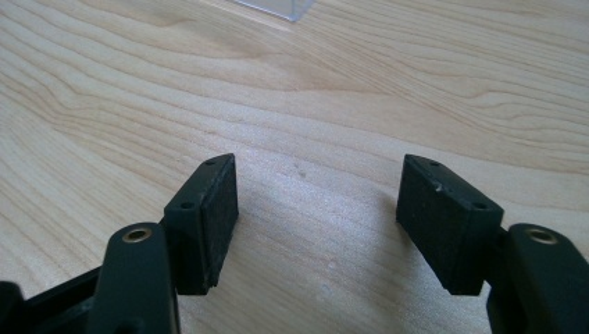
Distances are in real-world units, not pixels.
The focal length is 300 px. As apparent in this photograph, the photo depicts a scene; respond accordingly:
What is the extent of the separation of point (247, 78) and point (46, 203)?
0.094m

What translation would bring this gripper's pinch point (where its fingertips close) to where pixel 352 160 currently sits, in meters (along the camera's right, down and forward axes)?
(0.014, -0.009, 0.008)

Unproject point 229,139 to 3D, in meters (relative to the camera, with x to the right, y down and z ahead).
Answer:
(-0.026, -0.011, 0.125)

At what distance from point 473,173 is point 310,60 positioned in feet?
0.287

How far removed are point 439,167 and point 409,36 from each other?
99 mm

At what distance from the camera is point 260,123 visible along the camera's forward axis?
0.129m

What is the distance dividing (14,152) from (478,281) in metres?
0.168

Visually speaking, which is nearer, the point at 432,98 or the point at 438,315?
the point at 438,315

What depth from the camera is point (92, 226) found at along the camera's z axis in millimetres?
106

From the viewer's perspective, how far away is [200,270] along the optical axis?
0.224 feet

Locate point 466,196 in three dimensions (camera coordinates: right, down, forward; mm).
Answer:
(40, 7, 70)

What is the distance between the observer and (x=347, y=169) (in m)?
0.118

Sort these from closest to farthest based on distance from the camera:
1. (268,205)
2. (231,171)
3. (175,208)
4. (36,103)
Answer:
(175,208) < (231,171) < (268,205) < (36,103)

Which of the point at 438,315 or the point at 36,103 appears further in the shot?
the point at 36,103

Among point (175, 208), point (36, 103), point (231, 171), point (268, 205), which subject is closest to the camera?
point (175, 208)

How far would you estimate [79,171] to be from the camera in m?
0.117

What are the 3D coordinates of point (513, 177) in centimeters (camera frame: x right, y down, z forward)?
(8.5, 0.4, 11.6)

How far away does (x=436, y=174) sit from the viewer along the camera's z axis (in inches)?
3.16

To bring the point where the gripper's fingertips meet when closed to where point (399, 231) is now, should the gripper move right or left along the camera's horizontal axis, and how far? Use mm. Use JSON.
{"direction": "right", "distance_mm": 28}

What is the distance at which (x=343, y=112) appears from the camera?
13.2 cm

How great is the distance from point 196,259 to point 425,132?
10.4cm

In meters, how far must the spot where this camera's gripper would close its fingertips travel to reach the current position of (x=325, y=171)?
0.008

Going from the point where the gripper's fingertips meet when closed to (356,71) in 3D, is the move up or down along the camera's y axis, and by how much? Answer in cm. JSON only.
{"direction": "up", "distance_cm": 5.2}

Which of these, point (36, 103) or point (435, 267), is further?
point (36, 103)

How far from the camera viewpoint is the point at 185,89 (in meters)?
0.138

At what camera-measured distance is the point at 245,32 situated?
0.157m

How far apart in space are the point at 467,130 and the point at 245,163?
3.71 inches
